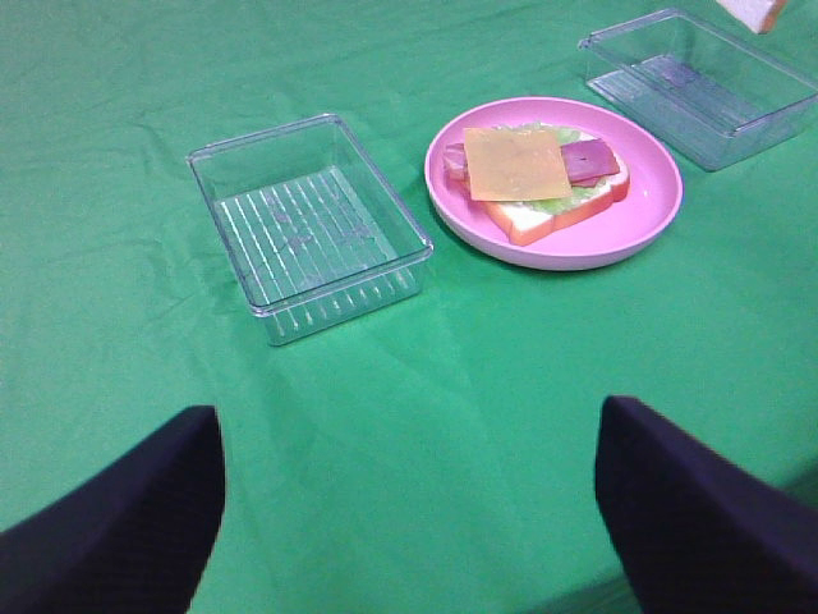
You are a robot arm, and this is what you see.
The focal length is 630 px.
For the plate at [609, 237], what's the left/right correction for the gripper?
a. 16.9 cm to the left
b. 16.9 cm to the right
b.
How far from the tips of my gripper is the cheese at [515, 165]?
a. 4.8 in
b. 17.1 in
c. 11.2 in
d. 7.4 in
b.
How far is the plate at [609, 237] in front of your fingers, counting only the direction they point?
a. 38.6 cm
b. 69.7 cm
a.
